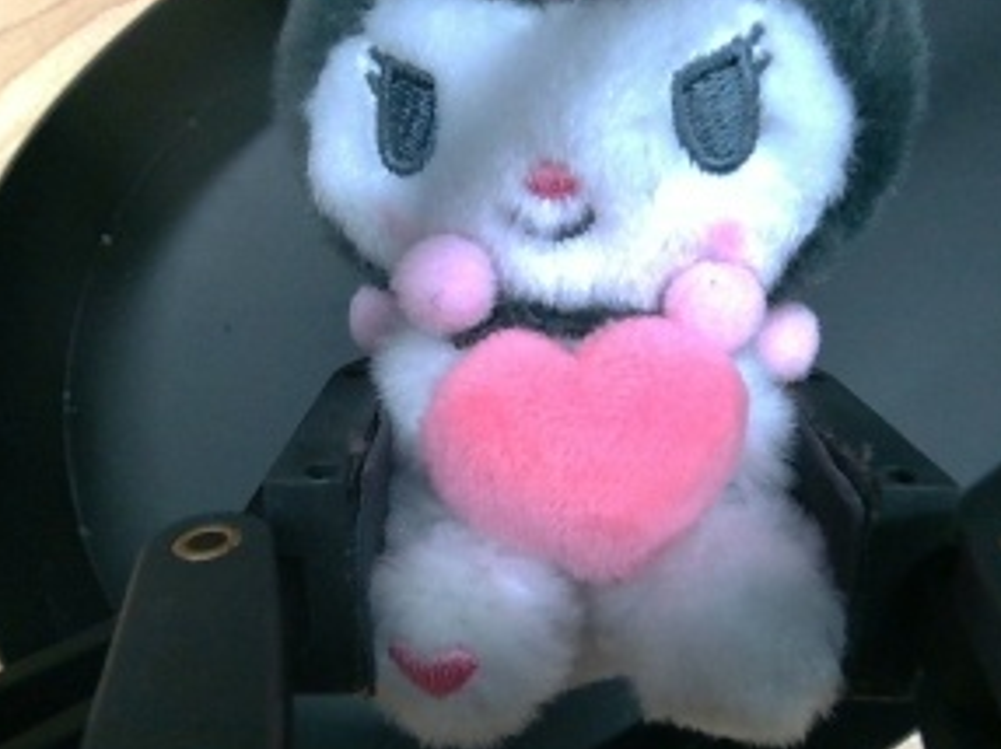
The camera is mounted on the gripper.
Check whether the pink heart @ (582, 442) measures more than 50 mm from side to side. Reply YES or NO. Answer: NO
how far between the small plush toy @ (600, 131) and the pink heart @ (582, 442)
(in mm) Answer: 26 mm
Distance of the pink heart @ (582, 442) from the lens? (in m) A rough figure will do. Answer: 0.06 m
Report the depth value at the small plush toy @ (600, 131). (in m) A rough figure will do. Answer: 0.06 m
